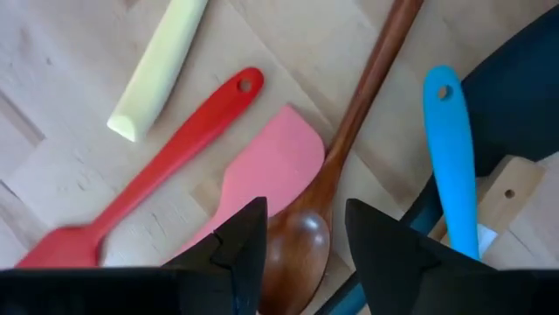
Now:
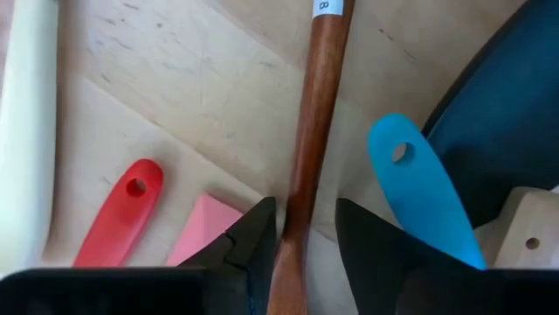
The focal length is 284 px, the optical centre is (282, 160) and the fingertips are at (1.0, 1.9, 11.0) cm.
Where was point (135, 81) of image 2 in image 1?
[262, 11]
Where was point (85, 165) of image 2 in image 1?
[206, 64]
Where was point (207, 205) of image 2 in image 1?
[286, 114]
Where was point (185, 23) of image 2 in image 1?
out of view
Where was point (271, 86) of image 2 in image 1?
[356, 40]
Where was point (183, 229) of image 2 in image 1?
[262, 131]
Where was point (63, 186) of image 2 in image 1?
[184, 76]
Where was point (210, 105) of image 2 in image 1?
[309, 43]
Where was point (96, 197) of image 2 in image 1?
[205, 89]
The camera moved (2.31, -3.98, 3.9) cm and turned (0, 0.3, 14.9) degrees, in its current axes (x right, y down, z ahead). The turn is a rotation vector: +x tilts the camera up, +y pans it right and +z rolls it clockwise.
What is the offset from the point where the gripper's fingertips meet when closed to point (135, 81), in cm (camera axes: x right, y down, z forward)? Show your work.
Match in image 1: (262, 11)
Lens distortion: small
With the camera's turn undone = (262, 11) rotated by (0, -0.3, -14.9) degrees = (223, 21)
Shift in x = 223 - 135 = 88 px
Pixels from centre = 223 - 282 = -59 px
Depth = (focal length * move right - pixels from centre * move ahead) / shift = (284 * 2.31 - (-59) * 3.9) / 88 = (656.04 - (-230.1)) / 88 = 886.14 / 88 = 10.1 cm
Right of the camera = (x - centre x) * depth / focal length = (135 - 282) * 10.1 / 284 = -5.2 cm
Down from the camera = (y - centre y) * depth / focal length = (81 - 160) * 10.1 / 284 = -2.8 cm
From the fingertips = (right, down, depth) - fingertips = (-5.2, -2.8, 10.1) - (1.0, 1.9, 11.0) = (-6.2, -4.7, -0.9) cm
Between the fingers? no
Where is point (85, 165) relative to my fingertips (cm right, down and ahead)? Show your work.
Match in image 1: (206, 64)
Lens distortion: small
With the camera's turn undone = (206, 64) rotated by (0, -0.3, -14.9) degrees = (182, 87)
Shift in x = 182 - 85 = 97 px
Pixels from centre = 182 - 282 = -100 px
Depth = (focal length * move right - pixels from centre * move ahead) / shift = (284 * 2.31 - (-100) * 3.9) / 97 = (656.04 - (-390)) / 97 = 1046.04 / 97 = 10.8 cm
Right of the camera = (x - centre x) * depth / focal length = (85 - 282) * 10.8 / 284 = -7.5 cm
Down from the camera = (y - centre y) * depth / focal length = (165 - 160) * 10.8 / 284 = 0.2 cm
From the fingertips = (right, down, depth) - fingertips = (-7.5, 0.2, 10.8) - (1.0, 1.9, 11.0) = (-8.5, -1.7, -0.2) cm
Between the fingers? no
